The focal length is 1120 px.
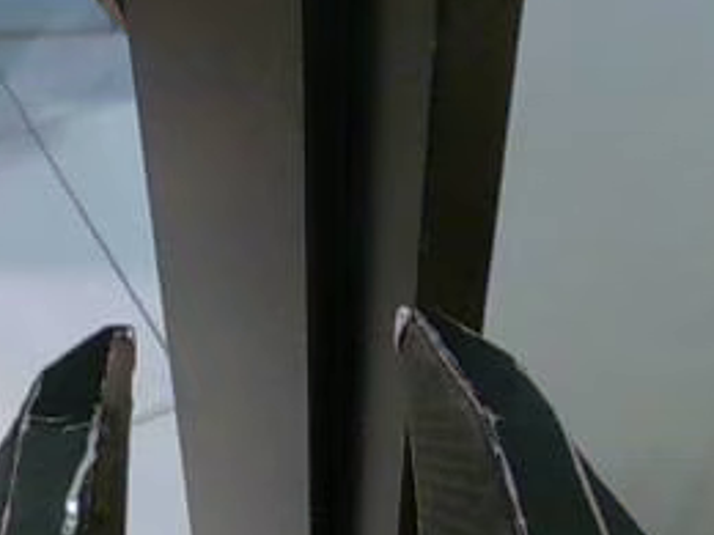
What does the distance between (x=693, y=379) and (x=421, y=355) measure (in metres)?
0.335

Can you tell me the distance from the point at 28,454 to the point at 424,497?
0.125 feet

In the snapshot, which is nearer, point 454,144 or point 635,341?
point 454,144

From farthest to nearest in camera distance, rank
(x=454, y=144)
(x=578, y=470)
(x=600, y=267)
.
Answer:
(x=600, y=267) → (x=454, y=144) → (x=578, y=470)

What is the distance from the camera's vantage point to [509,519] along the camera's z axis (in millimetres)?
84

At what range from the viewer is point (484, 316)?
1.070ft

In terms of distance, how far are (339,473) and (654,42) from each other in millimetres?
186

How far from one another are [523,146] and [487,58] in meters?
0.034

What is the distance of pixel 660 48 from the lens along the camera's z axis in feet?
0.954

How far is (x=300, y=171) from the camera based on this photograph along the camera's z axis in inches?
12.07

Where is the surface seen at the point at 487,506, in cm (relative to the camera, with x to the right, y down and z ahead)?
(0.9, 1.8, 8.9)

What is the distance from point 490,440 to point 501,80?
0.614 feet

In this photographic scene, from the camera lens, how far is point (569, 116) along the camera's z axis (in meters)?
0.290

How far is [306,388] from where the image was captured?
36.6 cm

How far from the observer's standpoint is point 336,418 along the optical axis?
0.378 meters

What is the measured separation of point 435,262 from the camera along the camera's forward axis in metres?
0.300

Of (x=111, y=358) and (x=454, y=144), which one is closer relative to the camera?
(x=111, y=358)

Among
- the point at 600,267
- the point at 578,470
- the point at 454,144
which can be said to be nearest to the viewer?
the point at 578,470

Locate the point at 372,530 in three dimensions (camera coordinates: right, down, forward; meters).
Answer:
(0.004, 0.089, 0.396)

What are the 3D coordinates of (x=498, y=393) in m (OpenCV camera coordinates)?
(0.011, 0.010, 0.096)

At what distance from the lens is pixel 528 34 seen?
0.263m

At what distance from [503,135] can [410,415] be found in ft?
0.579

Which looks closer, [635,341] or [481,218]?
[481,218]
